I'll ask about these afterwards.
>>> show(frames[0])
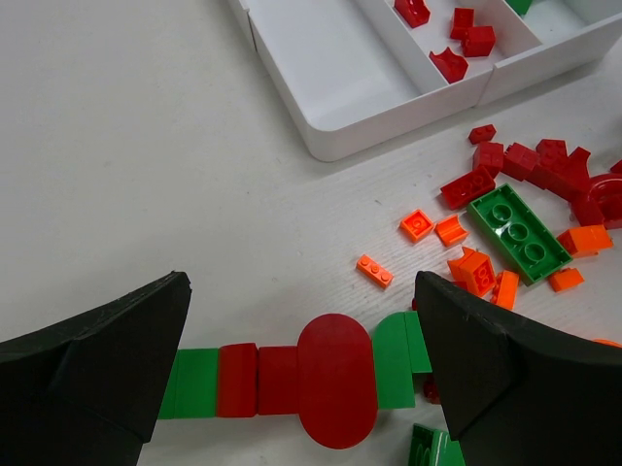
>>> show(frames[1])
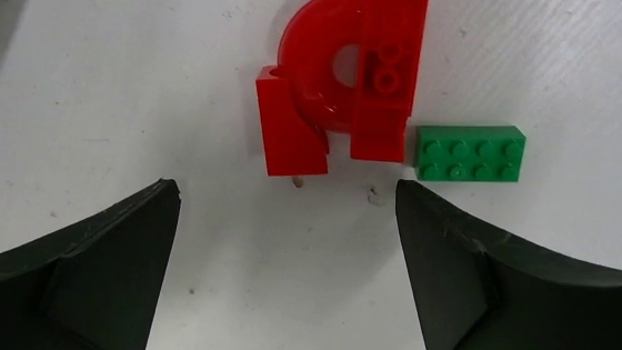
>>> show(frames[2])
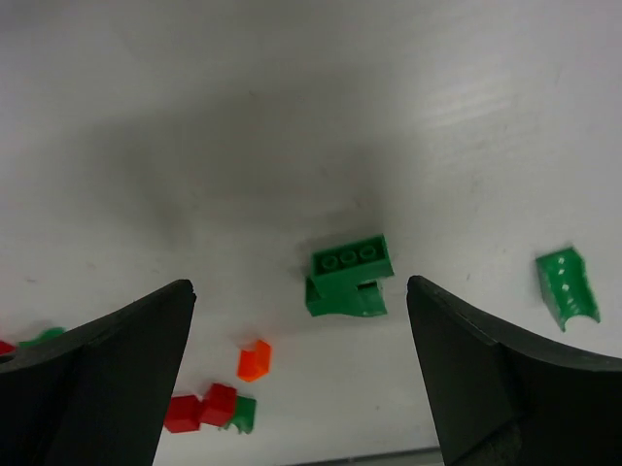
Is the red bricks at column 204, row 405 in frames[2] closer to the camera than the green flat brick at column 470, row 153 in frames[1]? no
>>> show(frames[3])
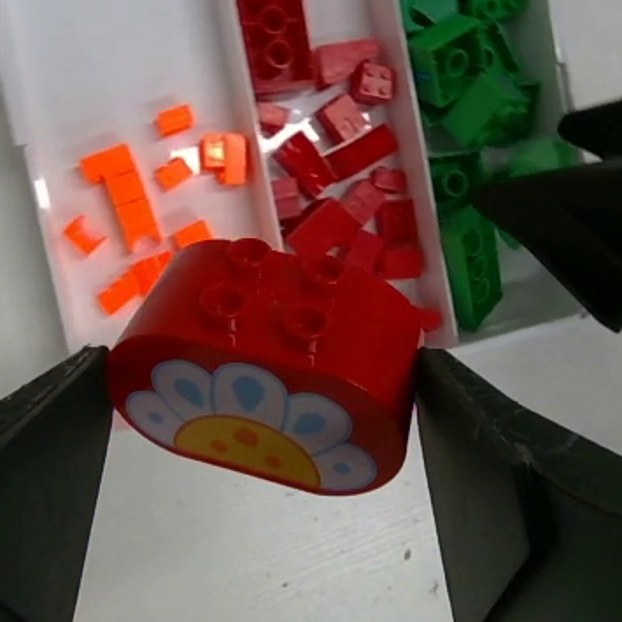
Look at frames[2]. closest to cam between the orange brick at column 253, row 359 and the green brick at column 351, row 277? the green brick
